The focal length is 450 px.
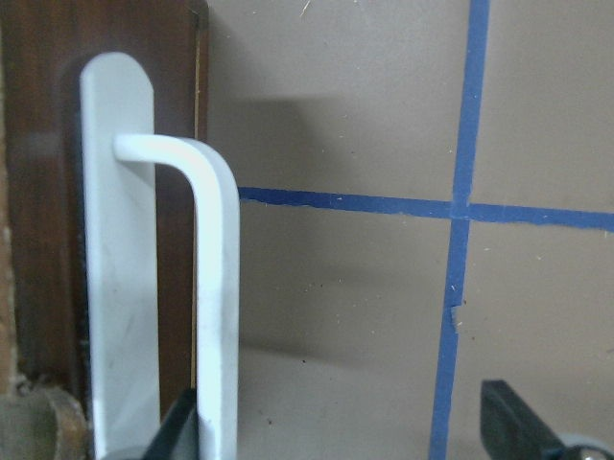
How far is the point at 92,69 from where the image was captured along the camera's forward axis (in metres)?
0.144

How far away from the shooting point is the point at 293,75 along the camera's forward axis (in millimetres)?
266

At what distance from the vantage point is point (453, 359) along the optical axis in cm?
25.8

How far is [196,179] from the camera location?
0.133m

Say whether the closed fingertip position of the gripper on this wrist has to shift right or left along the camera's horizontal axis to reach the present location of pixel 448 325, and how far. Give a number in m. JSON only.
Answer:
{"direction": "right", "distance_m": 0.069}

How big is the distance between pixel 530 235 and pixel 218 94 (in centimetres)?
20.1

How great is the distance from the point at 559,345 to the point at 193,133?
9.49 inches

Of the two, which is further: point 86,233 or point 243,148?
point 243,148

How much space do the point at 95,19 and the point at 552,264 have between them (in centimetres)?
23.8

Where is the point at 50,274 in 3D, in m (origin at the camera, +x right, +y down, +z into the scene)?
(-0.080, 0.013, 0.138)

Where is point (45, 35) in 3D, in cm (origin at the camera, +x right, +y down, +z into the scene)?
(-8.0, -6.0, 13.5)

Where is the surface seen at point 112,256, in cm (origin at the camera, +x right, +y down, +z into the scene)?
(-6.7, 0.8, 15.2)

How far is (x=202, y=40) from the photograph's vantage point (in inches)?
10.68

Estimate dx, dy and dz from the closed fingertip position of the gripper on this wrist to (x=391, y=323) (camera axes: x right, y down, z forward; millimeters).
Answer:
(38, -3, 106)

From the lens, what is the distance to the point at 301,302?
282mm

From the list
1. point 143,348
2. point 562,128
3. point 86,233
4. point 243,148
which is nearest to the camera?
point 86,233

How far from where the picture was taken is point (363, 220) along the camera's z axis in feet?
0.865

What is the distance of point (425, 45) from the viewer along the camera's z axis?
242mm

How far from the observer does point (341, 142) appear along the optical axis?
0.262 m

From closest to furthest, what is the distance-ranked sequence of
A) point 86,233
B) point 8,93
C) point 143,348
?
1. point 8,93
2. point 86,233
3. point 143,348

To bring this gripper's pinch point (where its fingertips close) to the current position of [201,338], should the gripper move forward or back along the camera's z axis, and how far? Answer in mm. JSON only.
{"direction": "back", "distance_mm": 31}

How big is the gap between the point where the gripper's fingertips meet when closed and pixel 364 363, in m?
0.118

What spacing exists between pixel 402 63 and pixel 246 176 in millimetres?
114

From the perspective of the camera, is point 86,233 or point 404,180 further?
point 404,180

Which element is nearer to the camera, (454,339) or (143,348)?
(143,348)

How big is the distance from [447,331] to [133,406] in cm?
17.2

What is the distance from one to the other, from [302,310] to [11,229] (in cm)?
18.2
